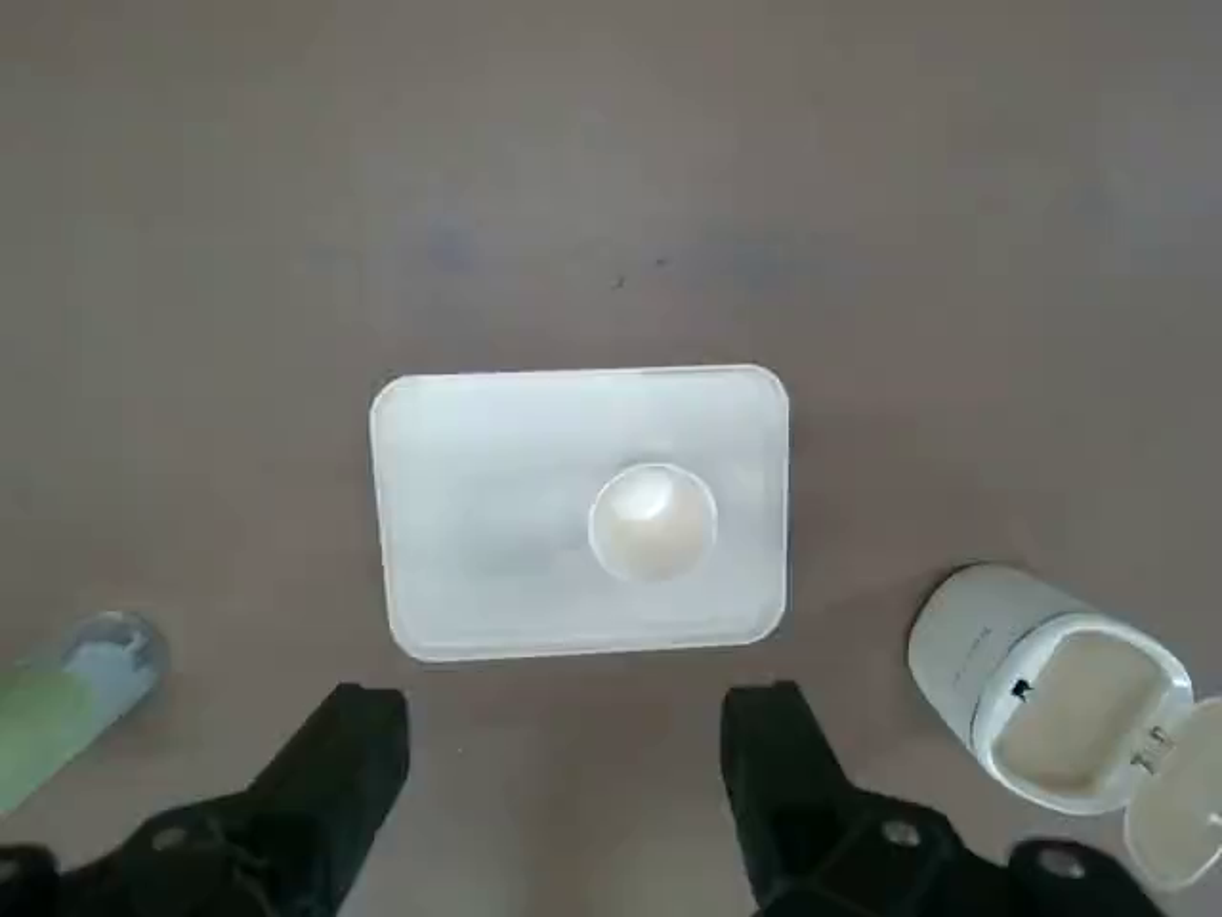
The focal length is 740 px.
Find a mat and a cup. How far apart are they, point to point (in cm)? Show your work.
Mat: pixel (480, 514), depth ≈ 55.2 cm
Cup: pixel (652, 518), depth ≈ 56.0 cm
Offset in the image plane ≈ 12.8 cm
Depth offset = 56.0 − 55.2 = 0.8 cm
Distance = √(offset in the image plane² + depth offset²) = √(12.8² + 0.8²) = 12.8 cm
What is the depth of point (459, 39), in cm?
49.6
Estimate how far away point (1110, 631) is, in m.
0.46
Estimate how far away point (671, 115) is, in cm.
51.3
